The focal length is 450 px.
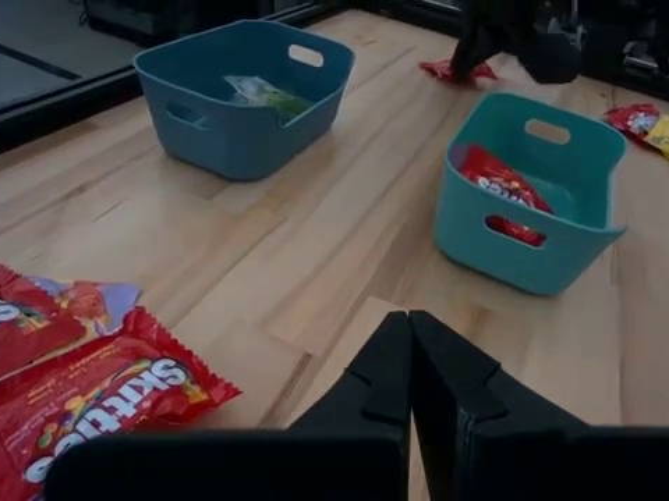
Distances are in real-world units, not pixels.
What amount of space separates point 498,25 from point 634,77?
29.4 cm

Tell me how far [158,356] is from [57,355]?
1.52 inches

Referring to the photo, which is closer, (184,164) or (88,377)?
(88,377)

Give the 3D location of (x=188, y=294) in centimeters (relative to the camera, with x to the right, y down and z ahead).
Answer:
(-7.2, 2.2, 22.9)

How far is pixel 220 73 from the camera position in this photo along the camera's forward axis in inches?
14.37

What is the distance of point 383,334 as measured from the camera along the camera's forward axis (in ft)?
0.296

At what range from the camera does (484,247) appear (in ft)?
0.811

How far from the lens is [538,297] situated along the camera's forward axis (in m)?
0.258

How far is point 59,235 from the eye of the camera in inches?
9.84

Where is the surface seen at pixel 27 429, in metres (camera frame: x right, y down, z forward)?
(-0.103, 0.060, 0.157)

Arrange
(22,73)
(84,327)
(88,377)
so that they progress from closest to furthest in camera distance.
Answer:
1. (88,377)
2. (84,327)
3. (22,73)

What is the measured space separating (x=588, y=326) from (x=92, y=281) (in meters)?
0.263

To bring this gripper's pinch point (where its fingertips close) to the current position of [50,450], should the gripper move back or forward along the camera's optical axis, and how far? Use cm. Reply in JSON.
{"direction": "forward", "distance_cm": 4.4}

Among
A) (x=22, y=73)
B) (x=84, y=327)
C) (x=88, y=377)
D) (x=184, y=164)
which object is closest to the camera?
(x=88, y=377)

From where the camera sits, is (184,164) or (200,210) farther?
(184,164)

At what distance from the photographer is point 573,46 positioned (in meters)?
0.384

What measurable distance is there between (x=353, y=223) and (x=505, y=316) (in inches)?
4.26

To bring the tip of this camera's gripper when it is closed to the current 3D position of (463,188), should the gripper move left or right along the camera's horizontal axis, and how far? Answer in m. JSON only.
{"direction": "right", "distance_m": 0.051}

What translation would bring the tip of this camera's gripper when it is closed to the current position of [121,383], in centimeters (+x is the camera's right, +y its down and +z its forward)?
(-9.4, 2.9, 6.0)

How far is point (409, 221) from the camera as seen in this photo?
0.978 feet

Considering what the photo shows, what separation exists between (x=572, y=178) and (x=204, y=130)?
0.269 m

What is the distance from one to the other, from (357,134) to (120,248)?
214 mm

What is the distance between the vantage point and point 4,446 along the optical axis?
0.505 feet

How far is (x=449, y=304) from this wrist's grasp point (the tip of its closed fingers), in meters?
0.144

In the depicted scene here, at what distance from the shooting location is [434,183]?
0.339 meters

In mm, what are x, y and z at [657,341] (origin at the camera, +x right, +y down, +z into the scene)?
(182, 52, 242)

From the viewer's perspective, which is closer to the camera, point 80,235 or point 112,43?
point 80,235
